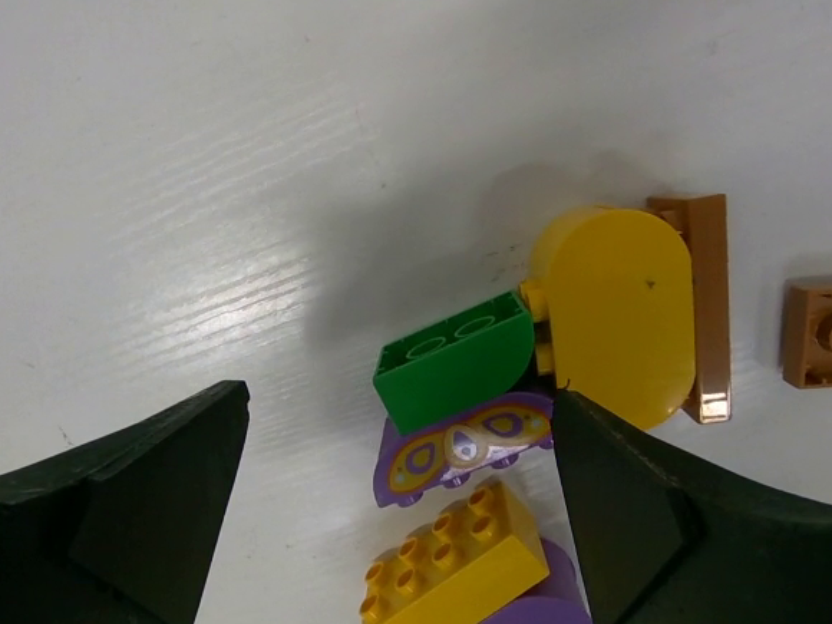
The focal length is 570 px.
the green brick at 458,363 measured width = 4.6 centimeters
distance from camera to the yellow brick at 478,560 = 17.1 centimeters
